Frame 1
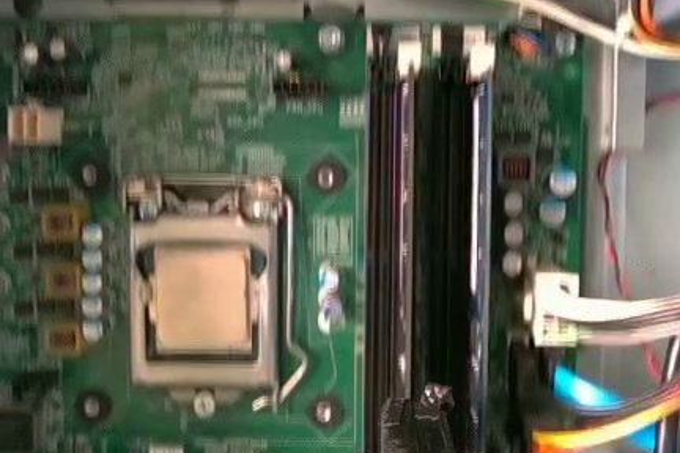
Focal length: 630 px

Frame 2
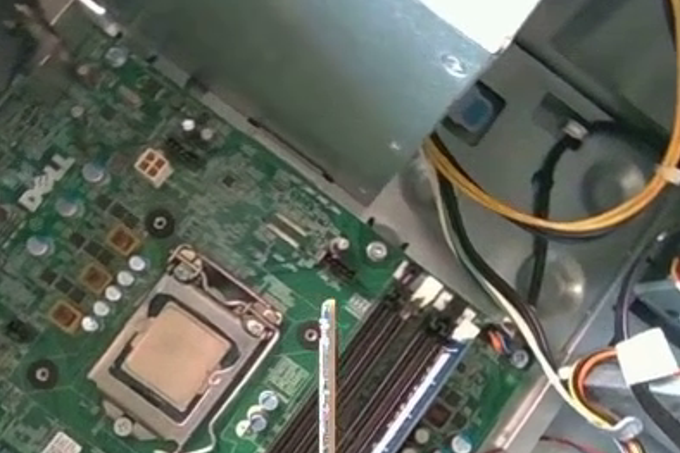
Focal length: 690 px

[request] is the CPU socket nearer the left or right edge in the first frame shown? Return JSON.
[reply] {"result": "left"}
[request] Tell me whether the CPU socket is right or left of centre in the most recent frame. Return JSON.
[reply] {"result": "left"}
